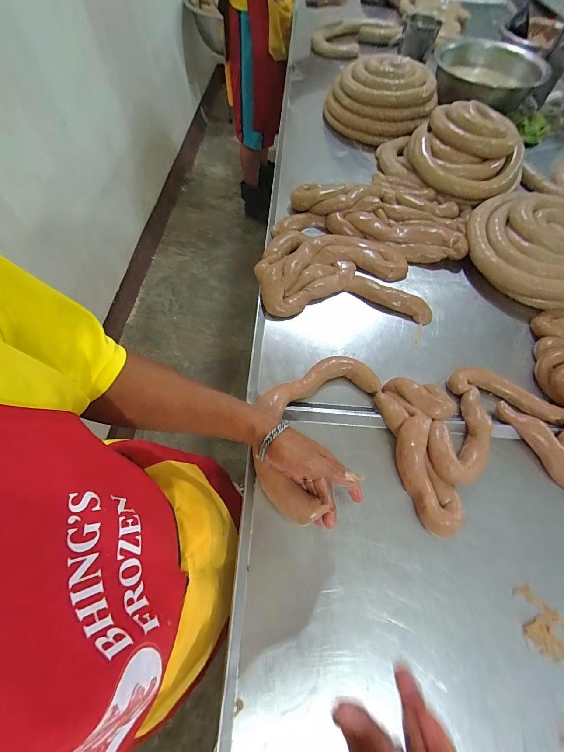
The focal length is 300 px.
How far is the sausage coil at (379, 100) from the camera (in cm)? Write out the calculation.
Edges: (323, 104), (437, 103)
Physical size ≈ 31.7 cm
Size in the image = √((437 - 323)² + (104 - 103)²) = 114 px
Depth = focal length · physical size / size in the image = 300 · 31.7 / 114 = 83.4 cm
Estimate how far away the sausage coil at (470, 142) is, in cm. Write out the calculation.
Edges: (406, 150), (524, 150)
Physical size ≈ 28.7 cm
Size in the image = 524 - 406 = 118 px
Depth = focal length · physical size / size in the image = 300 · 28.7 / 118 = 73.0 cm
